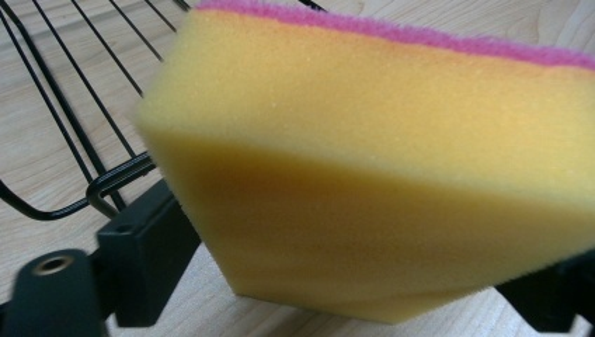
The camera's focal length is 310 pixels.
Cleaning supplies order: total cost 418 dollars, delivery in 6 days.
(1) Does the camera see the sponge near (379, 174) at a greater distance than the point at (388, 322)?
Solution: No
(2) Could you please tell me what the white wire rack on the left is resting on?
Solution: The wire rack is actually black, and it is resting on a light wood-grain surface.
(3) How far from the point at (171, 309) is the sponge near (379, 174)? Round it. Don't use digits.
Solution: Twelve centimetres
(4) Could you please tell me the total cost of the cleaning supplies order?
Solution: 418 dollars
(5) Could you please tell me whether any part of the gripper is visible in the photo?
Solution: Yes, dark parts of the gripper are visible near the lower edges.
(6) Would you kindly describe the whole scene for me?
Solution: A thick yellow sponge with a pink scouring layer fills much of the view, close to the camera and between dark gripper fingers. Behind it, a black wire rack sits on a light surface with a wood-grain look.
